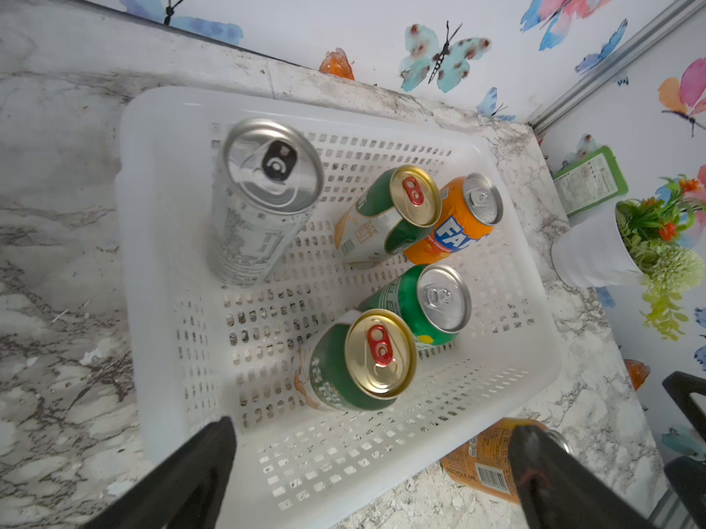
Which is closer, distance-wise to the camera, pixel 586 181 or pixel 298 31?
pixel 298 31

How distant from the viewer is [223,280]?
10.03 inches

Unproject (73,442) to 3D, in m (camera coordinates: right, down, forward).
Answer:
(-0.183, 0.110, 0.205)

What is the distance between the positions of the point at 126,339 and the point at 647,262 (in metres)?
0.636

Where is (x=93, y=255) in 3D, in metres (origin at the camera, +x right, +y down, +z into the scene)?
(-0.198, -0.007, 0.241)

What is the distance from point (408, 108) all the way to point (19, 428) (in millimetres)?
523

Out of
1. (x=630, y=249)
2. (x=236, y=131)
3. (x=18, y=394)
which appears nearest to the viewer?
(x=236, y=131)

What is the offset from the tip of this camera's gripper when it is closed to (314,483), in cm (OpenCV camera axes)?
(-2.9, 7.0, 8.3)

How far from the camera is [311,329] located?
292mm

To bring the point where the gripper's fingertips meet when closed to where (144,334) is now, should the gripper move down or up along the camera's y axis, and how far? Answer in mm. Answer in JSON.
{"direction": "up", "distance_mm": 20}

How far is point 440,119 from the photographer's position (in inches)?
19.78

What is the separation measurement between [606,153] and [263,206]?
0.733 meters

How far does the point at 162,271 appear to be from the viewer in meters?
0.168

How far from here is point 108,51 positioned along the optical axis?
29.3 centimetres

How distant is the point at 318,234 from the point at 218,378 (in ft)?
0.521

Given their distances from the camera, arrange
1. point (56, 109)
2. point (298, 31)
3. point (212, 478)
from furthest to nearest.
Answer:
point (298, 31) > point (56, 109) > point (212, 478)

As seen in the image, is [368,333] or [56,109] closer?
[368,333]

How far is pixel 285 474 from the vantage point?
19.4cm

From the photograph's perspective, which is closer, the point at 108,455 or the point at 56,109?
the point at 108,455

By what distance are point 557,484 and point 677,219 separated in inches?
21.19

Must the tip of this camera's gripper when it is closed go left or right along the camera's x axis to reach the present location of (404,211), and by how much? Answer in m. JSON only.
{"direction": "right", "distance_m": 0.036}

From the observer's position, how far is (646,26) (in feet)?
1.620

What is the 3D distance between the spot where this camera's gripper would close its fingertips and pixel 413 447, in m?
0.126

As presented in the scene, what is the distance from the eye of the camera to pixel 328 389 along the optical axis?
195mm

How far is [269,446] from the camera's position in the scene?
232mm

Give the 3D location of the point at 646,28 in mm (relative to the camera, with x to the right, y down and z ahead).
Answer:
(514, -387, 494)

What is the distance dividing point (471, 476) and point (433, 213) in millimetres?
234
